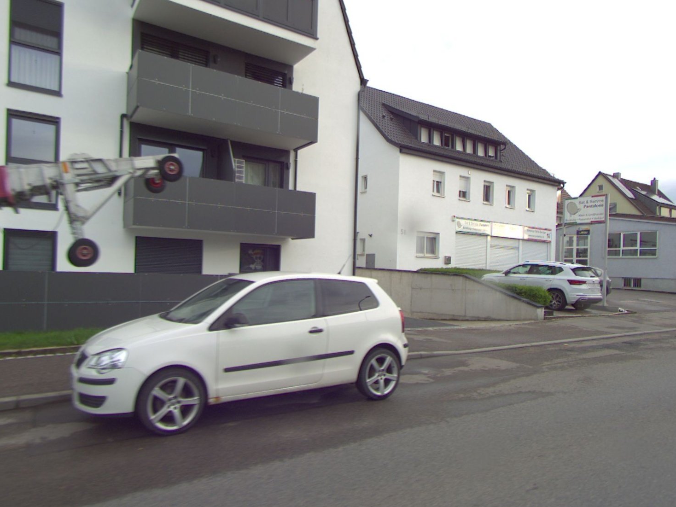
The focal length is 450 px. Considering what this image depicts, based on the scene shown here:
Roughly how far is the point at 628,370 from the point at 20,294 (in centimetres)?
1021

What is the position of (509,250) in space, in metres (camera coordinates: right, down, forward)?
(10.84, -0.17, 29.49)

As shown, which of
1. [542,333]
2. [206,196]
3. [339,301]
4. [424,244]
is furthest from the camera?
[424,244]

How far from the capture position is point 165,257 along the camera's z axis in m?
12.8

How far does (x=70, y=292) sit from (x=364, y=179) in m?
19.4

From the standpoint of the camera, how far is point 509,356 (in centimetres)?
813

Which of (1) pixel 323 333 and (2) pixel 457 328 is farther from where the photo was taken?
(2) pixel 457 328

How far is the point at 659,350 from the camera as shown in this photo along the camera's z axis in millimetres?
8967

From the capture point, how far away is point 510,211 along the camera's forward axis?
29281mm

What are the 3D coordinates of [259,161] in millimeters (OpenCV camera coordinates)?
(-2592, -2903, 14824)

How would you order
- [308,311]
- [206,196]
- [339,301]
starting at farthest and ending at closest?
[206,196]
[339,301]
[308,311]

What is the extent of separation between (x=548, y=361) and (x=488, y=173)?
21885 mm

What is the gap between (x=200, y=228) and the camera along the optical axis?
489 inches

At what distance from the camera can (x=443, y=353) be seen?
828 centimetres

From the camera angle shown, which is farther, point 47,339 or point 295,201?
point 295,201

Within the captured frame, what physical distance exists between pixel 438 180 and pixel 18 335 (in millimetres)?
22105

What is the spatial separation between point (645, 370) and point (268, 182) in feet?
36.1

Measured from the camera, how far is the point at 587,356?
830 cm

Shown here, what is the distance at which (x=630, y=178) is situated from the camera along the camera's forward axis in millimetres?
58672

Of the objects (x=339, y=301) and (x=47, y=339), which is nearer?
(x=339, y=301)

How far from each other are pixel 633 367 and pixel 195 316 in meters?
6.79

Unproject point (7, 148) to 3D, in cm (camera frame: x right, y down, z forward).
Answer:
(-809, -247, 1068)

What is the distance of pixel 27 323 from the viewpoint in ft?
25.6
